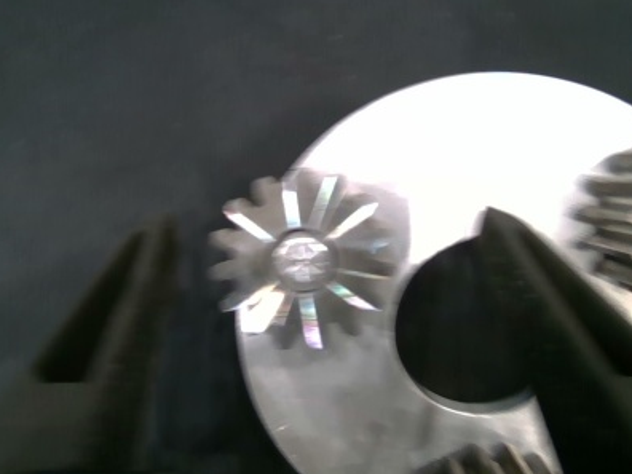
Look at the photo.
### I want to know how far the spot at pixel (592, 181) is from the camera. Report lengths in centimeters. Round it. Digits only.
14

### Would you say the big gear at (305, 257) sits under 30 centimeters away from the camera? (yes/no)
yes

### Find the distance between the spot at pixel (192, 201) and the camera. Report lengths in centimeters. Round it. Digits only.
15

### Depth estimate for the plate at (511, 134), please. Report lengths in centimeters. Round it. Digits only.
14

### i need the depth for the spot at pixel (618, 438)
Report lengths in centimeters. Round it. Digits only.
7

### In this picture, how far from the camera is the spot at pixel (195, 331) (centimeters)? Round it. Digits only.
16

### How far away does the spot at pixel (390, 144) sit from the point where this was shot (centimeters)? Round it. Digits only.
14

